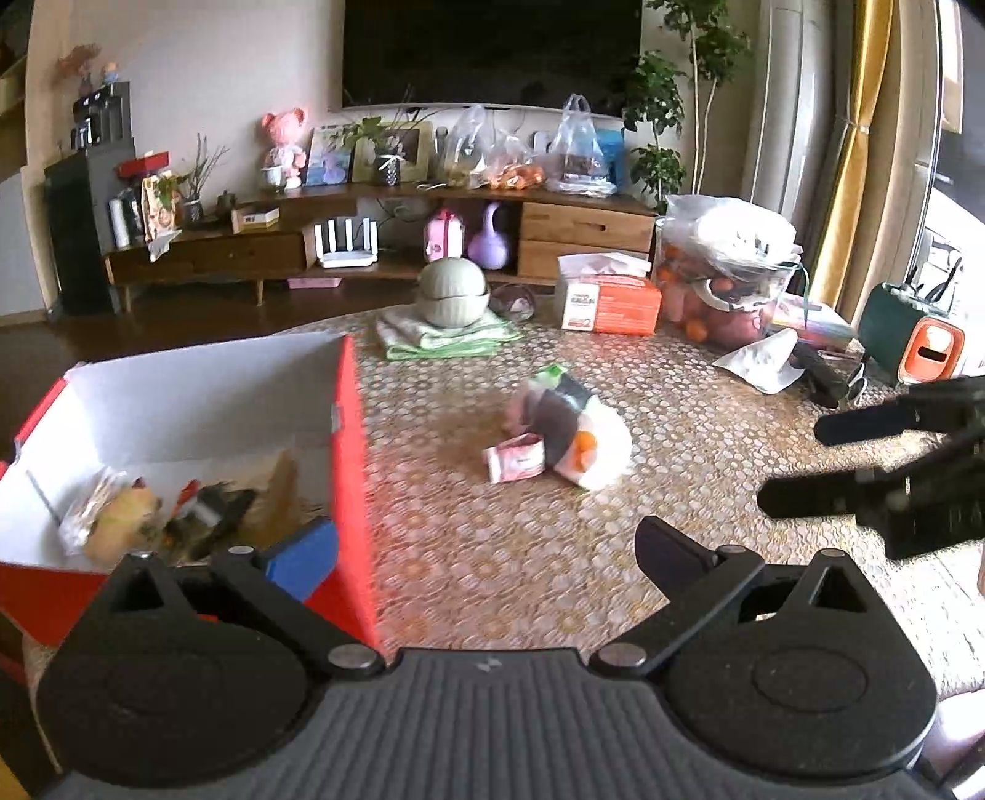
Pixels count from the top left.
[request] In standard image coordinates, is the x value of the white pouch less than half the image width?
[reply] No.
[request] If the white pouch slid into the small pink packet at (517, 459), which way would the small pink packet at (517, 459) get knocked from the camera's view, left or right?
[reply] Left.
